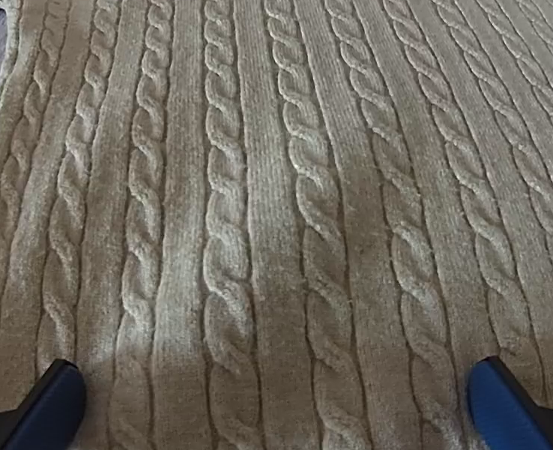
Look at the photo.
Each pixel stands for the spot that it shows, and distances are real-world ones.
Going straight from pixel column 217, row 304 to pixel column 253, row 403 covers 1.1 in.
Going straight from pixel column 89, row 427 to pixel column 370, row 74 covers 6.0 in.
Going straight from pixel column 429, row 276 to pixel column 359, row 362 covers 1.3 in.
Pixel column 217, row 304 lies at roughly 4.7 in from the camera.
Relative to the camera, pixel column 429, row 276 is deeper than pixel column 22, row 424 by 1.8 in.
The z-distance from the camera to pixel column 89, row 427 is 4.0 in.
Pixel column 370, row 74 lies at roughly 6.7 in from the camera.
